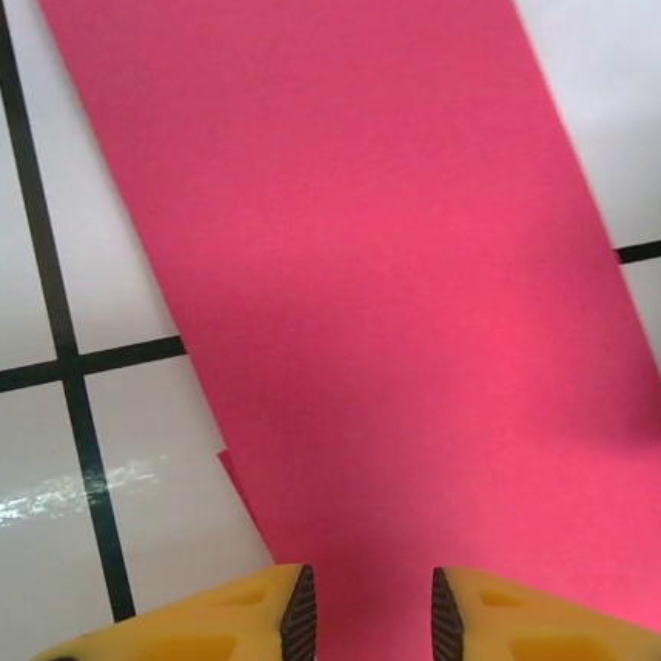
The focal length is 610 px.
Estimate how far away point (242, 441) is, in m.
0.119
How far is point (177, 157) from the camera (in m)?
0.122
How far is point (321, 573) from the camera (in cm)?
12.1
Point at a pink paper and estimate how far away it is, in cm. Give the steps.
Position in the image: (348, 179)
Endpoints: (208, 398), (604, 235)
Span in the image = sqrt((604 - 208)^2 + (398 - 235)^2) = 428 px
True span ≈ 9.6 cm
Depth = focal length * true span / span in the image = 610 * 9.6 / 428 = 13.7 cm
